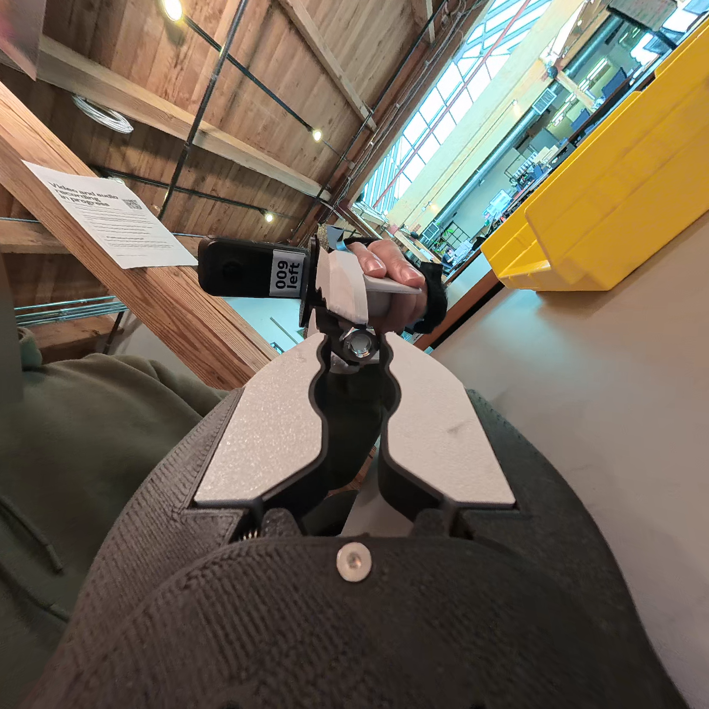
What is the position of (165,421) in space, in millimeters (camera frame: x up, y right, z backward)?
(-77, -217, -342)

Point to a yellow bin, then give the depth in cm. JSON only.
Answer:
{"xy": [613, 199], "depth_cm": 24.0}

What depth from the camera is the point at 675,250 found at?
9.00 inches

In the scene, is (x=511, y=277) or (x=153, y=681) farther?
(x=511, y=277)

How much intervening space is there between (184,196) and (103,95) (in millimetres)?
1393

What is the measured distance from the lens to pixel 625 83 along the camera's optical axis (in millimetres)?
2865

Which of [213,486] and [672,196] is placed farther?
[672,196]

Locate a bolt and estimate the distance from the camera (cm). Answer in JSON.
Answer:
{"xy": [358, 344], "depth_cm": 13.7}

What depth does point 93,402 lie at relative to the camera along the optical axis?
306 millimetres

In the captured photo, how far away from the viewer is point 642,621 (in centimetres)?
8.9

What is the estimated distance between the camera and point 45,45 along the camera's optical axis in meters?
1.63

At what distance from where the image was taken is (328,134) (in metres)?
4.28

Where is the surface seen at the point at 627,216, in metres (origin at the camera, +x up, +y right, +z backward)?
(0.112, 0.223, -0.242)

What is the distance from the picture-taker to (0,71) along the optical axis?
5.422 feet

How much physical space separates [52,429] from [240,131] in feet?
12.93

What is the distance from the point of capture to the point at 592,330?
0.23 m

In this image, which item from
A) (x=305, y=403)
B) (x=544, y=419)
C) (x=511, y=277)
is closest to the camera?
(x=305, y=403)

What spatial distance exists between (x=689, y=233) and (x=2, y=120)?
1.64m

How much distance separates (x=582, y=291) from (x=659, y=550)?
0.908 feet
